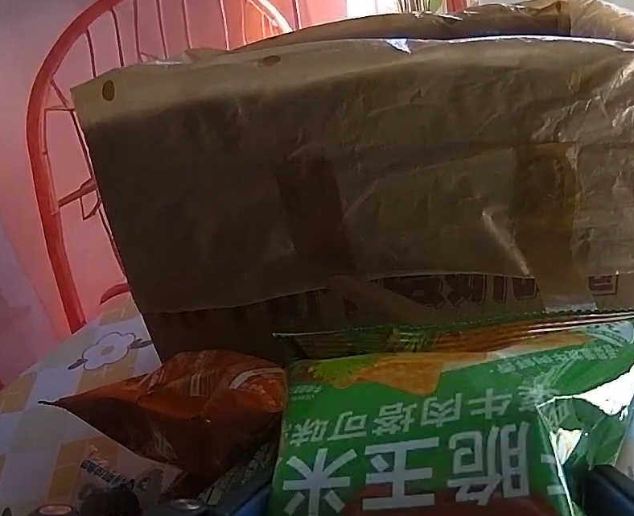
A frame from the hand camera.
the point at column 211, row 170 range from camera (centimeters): 29.2
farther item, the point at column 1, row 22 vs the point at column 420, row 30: point at column 1, row 22
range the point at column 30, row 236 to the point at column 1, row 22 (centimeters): 21.5
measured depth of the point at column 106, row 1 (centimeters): 57.2
